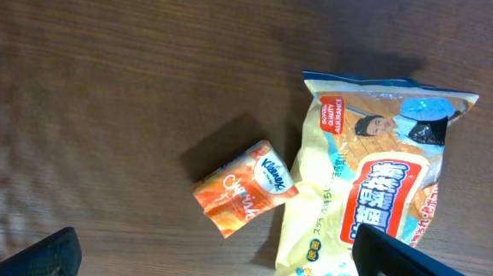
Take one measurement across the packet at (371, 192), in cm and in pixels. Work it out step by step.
Physical size ≈ 11.8 cm
Edges: (294, 179), (437, 203)
Size in pixels = √((437 - 294)² + (203 - 179)²) = 145 px
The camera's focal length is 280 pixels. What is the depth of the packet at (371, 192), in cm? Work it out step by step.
Depth = focal length · physical size / size in pixels = 280 · 11.8 / 145 = 22.8 cm
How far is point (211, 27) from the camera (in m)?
0.229
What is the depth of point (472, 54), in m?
0.244
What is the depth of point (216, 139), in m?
0.248
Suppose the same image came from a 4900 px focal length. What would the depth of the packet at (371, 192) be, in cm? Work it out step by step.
Depth = focal length · physical size / size in pixels = 4900 · 11.8 / 145 = 398.8 cm
